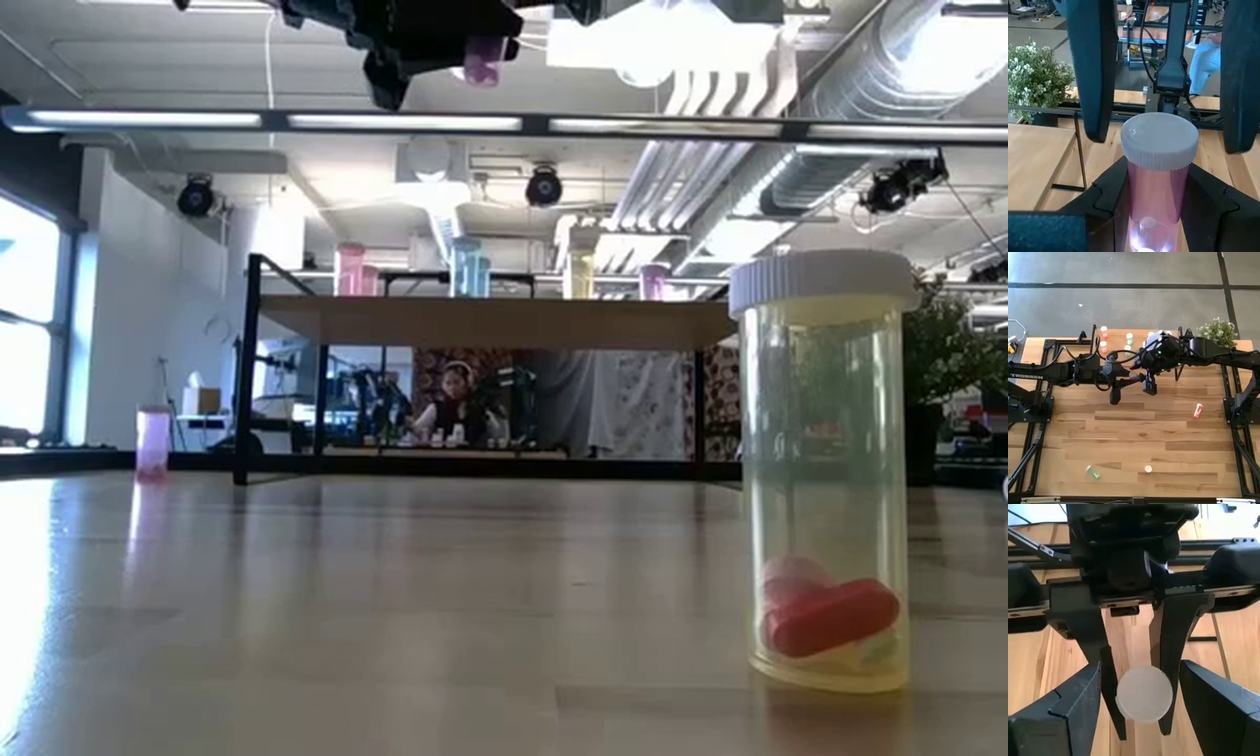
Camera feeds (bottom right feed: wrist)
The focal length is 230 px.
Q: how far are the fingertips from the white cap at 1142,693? About 0.012 metres
